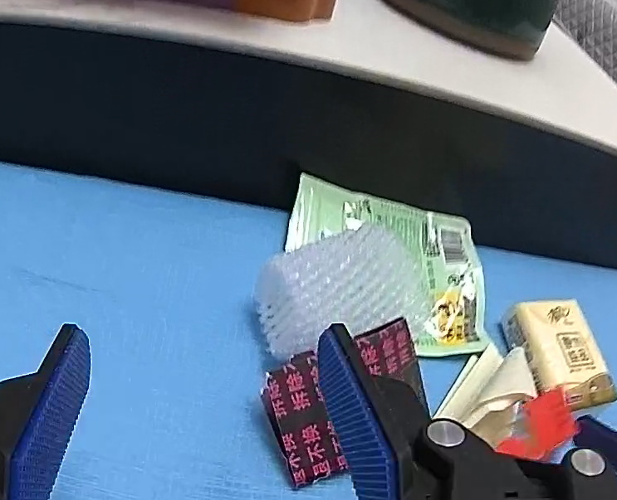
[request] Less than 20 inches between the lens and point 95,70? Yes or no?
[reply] Yes
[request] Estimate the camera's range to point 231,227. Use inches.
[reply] 11.2 inches
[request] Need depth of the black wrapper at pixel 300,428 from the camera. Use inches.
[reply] 7.9 inches
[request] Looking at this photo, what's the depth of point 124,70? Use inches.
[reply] 9.3 inches
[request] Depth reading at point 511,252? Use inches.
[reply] 13.4 inches
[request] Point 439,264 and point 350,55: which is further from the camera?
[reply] Point 439,264
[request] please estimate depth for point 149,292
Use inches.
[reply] 9.5 inches
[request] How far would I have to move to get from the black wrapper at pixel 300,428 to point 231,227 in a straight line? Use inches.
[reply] 5.0 inches
